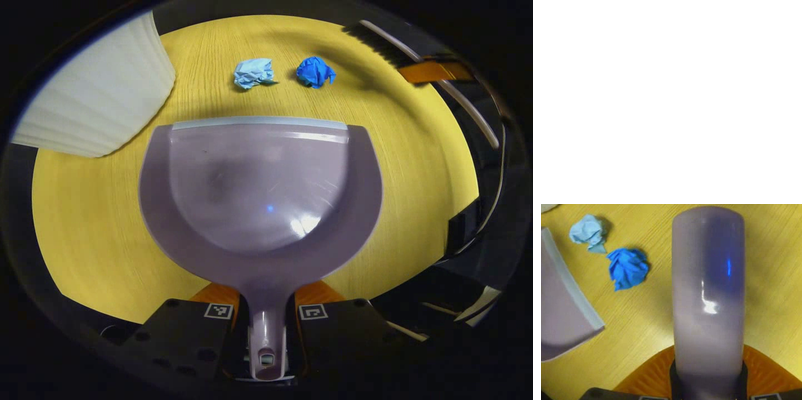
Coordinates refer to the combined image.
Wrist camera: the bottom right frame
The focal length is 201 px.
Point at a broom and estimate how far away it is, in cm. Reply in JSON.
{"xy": [707, 286], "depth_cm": 8.9}
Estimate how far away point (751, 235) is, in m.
0.207
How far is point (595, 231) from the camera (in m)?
0.202
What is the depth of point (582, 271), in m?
0.215
